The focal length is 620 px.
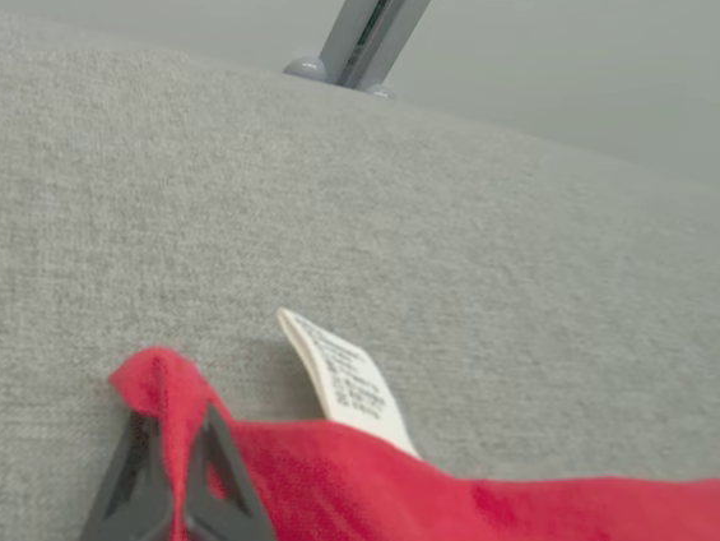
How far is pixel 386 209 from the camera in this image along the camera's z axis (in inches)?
7.82

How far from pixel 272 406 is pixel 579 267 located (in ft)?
0.456

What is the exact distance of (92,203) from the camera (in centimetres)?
13.9

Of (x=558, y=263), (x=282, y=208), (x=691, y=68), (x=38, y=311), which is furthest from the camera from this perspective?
(x=691, y=68)

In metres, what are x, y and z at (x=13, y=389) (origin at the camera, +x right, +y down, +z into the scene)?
(-0.058, 0.019, 0.094)

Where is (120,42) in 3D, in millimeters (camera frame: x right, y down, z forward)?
(-79, -77, 209)

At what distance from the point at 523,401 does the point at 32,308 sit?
0.371 ft

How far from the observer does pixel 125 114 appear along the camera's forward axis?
176 mm

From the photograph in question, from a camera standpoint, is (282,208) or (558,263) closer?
(282,208)

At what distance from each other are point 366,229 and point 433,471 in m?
0.082

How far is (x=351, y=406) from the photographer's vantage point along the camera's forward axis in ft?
0.379

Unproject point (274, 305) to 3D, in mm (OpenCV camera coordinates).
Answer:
(-19, 8, 142)

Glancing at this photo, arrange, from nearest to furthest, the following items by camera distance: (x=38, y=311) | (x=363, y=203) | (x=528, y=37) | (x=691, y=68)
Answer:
(x=38, y=311) < (x=363, y=203) < (x=528, y=37) < (x=691, y=68)

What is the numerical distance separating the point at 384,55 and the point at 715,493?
513 mm

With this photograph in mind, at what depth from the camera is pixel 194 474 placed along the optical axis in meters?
0.081

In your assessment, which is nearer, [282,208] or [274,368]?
[274,368]

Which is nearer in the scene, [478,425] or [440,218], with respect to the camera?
[478,425]

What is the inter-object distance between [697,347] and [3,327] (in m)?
0.205

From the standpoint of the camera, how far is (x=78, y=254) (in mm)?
125

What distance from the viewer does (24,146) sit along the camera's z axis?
0.144m

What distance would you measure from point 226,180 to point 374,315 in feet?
0.182

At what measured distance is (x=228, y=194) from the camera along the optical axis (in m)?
0.167

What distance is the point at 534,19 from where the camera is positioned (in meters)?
0.614
